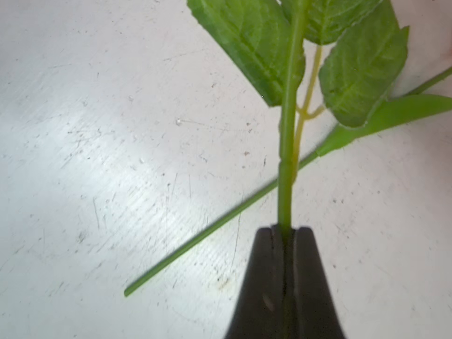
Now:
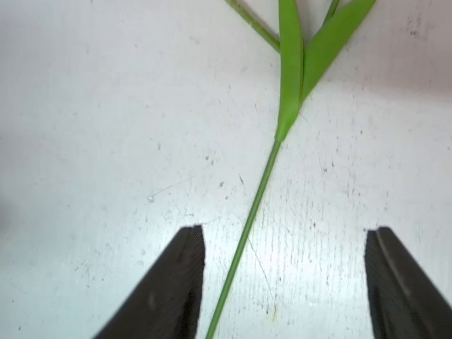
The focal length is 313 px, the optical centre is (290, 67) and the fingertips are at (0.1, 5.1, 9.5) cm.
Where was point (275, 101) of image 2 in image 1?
[330, 122]
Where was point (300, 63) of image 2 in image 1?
[375, 110]
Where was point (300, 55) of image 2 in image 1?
[379, 104]
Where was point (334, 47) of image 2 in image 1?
[403, 117]
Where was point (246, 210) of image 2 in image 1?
[254, 188]
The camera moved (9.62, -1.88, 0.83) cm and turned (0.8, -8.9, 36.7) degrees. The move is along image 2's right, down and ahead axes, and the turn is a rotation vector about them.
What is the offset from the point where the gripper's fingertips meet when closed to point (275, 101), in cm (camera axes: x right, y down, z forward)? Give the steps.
In image 1: (330, 122)
Lens distortion: small
Corrected for the turn = (330, 122) rotated by (-0.8, 8.9, -36.7) degrees = (405, 77)
Shift in x = 405 − 275 = 130 px
Pixels from centre = 405 − 290 = 115 px
Depth = (focal length × move right − pixels from centre × move ahead) / shift = (313 × 9.62 − 115 × 0.83) / 130 = (3011.06 − 95.45) / 130 = 2915.61 / 130 = 22.4 cm
Right of the camera ≈ -1.1 cm
Down from the camera ≈ 2.2 cm
From the fingertips = (right, down, depth) − fingertips = (-1.1, 2.2, 22.4) − (0.1, 5.1, 9.5) = (-1.2, -2.9, 12.9) cm
If I closed now, would that point be between the fingertips? no
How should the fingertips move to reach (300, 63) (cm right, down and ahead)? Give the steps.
In image 1: (375, 110)
Lens distortion: small
Corrected for the turn = (375, 110) rotated by (-0.8, 8.9, -36.7) degrees = (438, 38)
Shift in x = 438 − 300 = 138 px
Pixels from centre = 438 − 290 = 148 px
Depth = (focal length × move right − pixels from centre × move ahead) / shift = (313 × 9.62 − 148 × 0.83) / 138 = (3011.06 − 122.84) / 138 = 2888.22 / 138 = 20.9 cm
Right of the camera = (x − centre x) × depth / focal length = (300 − 290) × 20.9 / 313 = 0.7 cm
Down from the camera = (y − centre y) × depth / focal length = (63 − 67) × 20.9 / 313 = -0.3 cm
From the fingertips = (right, down, depth) − fingertips = (0.7, -0.3, 20.9) − (0.1, 5.1, 9.5) = (0.6, -5.4, 11.4) cm
If I closed now, would that point be between the fingertips? no
